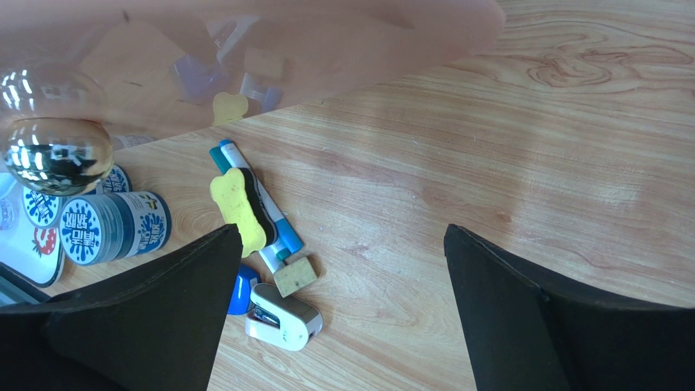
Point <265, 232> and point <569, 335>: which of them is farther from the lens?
Point <265, 232>

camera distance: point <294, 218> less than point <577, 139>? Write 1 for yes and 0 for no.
0

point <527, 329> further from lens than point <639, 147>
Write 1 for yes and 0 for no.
0

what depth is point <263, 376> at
0.325 m

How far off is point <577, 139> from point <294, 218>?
0.216 m

